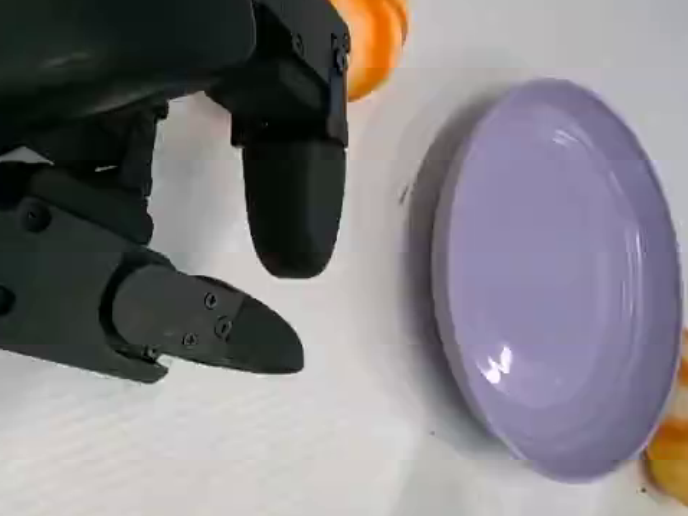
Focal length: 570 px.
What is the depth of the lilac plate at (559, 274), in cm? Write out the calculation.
Actual span ≈ 19.4 cm
Opposite edges: (557, 81), (557, 479)
Span in the image = 479 - 81 = 398 px
Distance = focal length · actual span / span in the image = 570 · 19.4 / 398 = 27.8 cm
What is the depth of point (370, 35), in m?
0.207
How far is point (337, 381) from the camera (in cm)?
23.2
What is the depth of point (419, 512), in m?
0.248
